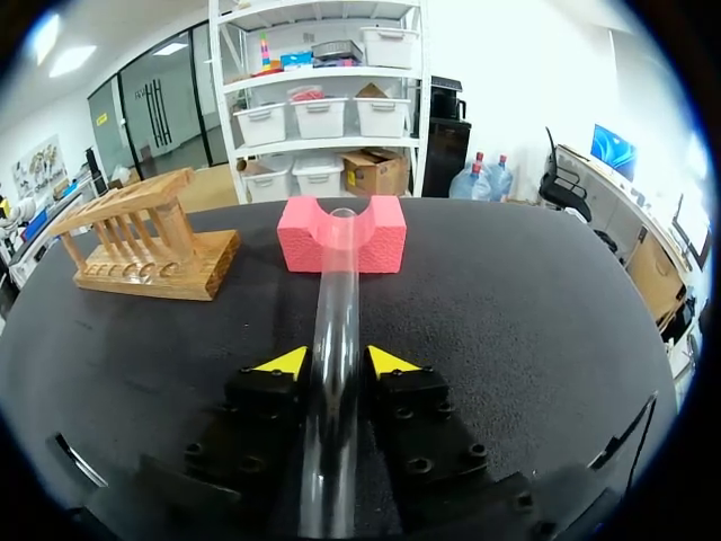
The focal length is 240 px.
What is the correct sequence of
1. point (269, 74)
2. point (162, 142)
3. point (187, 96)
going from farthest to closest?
1. point (162, 142)
2. point (187, 96)
3. point (269, 74)

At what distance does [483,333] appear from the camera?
0.124m

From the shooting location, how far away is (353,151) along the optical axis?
4.726ft

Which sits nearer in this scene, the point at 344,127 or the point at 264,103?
the point at 344,127

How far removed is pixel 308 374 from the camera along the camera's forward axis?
91 millimetres

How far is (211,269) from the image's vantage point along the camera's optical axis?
14.9cm

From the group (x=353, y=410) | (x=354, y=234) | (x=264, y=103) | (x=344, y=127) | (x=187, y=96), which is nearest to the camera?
(x=353, y=410)

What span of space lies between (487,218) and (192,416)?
11.84 inches

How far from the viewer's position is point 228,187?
219.3 cm

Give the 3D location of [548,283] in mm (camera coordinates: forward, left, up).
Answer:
(150, -176, -18)

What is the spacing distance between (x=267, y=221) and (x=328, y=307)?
0.457ft

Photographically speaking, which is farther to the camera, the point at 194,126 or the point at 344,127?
the point at 194,126

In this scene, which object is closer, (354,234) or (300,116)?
(354,234)

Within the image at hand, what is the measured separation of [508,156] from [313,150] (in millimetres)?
1725

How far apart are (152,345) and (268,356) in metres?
0.090

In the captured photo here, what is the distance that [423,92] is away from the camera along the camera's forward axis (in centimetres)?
99.7

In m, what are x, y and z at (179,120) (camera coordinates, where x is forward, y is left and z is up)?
(2.358, 2.388, 2.059)

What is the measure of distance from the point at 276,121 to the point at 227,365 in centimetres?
133.4

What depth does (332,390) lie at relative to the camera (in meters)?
0.086

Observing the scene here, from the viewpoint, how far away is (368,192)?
1.411 meters

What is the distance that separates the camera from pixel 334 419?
0.078m

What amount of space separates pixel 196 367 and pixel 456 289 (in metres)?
0.175

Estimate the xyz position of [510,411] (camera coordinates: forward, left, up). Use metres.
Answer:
(0.084, -0.088, -0.079)
